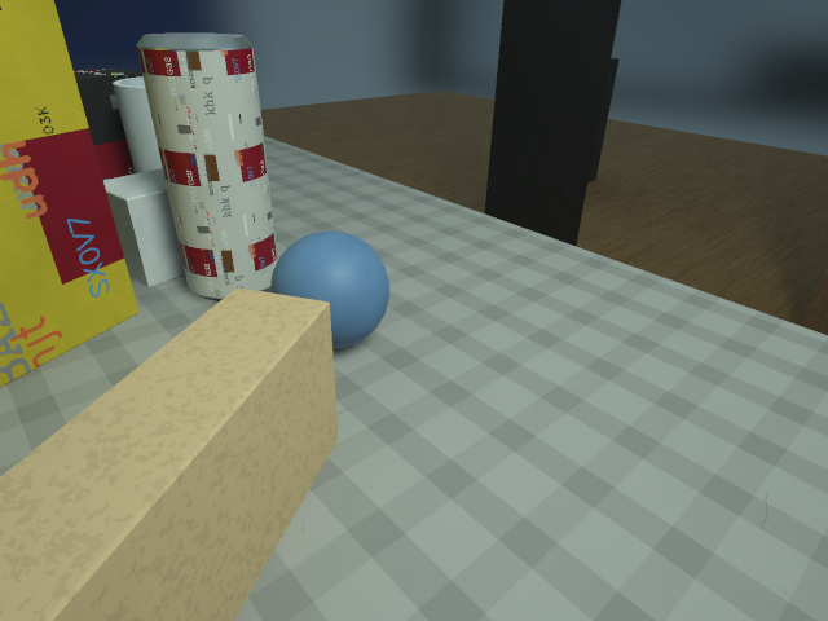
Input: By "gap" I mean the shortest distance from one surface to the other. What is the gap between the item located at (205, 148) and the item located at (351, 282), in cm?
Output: 3.6
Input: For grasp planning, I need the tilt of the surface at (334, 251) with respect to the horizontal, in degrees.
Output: 26
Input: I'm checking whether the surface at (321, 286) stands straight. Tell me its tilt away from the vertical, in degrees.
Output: 30
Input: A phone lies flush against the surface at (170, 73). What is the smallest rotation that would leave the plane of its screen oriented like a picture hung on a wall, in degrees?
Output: 0
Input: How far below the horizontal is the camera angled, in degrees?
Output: 30
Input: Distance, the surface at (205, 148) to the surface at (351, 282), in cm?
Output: 10.2
